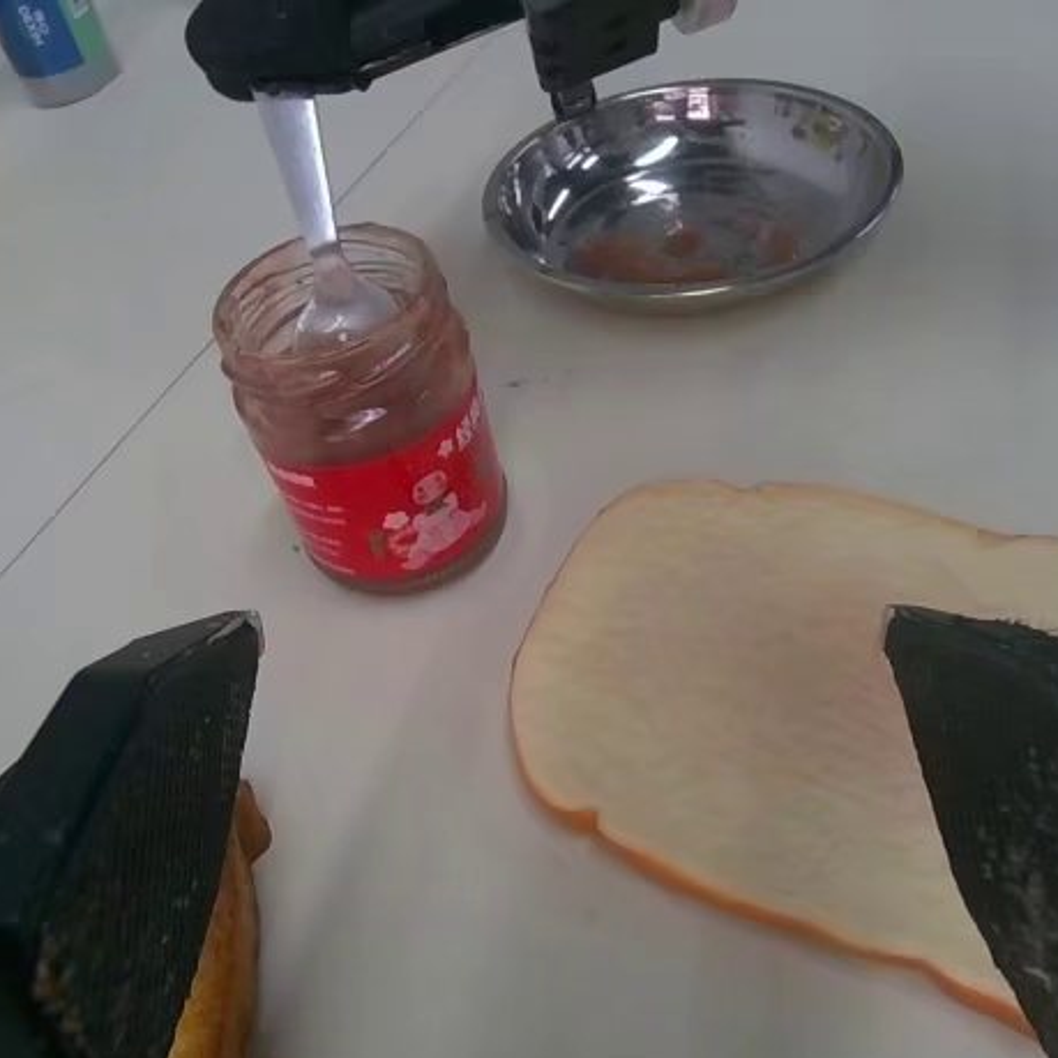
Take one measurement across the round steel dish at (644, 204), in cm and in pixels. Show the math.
Actual span ≈ 13.6 cm
Endpoints: (494, 235), (899, 154)
Span in pixels = √((899 − 494)² + (235 − 154)²) = 413 px
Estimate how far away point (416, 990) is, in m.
0.18
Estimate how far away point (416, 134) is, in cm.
42.3
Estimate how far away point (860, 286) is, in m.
0.29
